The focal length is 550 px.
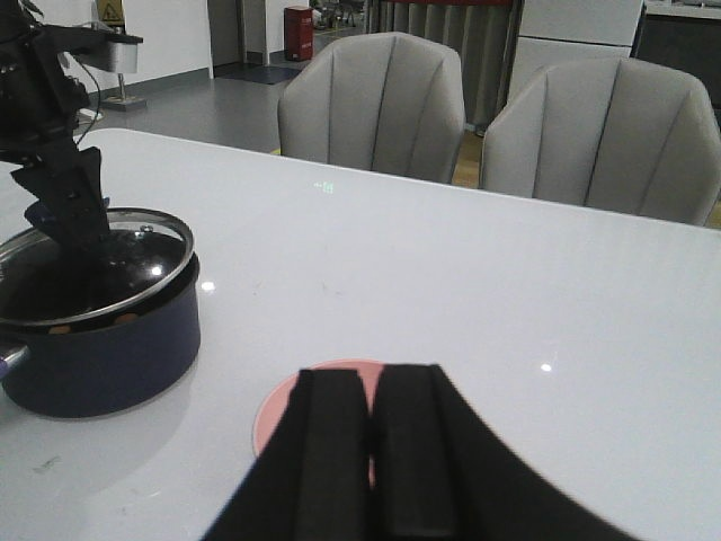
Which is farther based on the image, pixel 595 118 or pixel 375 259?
pixel 595 118

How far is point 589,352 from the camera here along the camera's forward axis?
0.538 m

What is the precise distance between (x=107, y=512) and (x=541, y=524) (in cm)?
38.9

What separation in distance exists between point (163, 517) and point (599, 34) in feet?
7.377

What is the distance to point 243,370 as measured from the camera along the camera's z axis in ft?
1.638

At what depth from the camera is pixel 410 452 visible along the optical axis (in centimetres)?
8.9

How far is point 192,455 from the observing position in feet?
1.366

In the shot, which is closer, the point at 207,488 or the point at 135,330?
the point at 207,488

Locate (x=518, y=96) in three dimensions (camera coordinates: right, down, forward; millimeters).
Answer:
(311, -329, 1123)

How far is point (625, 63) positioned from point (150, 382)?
1064 mm

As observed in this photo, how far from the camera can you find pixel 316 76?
1231 millimetres

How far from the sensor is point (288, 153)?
1257 mm

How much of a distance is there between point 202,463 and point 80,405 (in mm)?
109

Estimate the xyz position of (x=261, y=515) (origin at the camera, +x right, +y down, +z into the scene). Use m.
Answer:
(-0.013, 0.032, 0.070)

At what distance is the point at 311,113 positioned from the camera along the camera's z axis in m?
1.241

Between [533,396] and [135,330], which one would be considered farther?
[533,396]

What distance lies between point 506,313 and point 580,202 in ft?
2.191

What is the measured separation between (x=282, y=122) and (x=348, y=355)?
837mm

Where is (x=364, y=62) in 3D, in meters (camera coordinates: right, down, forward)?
(-0.002, -0.439, 1.240)

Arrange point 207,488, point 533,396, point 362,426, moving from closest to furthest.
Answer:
point 362,426 → point 207,488 → point 533,396

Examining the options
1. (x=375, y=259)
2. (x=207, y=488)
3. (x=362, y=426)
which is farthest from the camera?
(x=375, y=259)

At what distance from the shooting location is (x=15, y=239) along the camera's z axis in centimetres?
46.3

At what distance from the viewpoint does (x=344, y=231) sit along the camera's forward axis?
0.758m
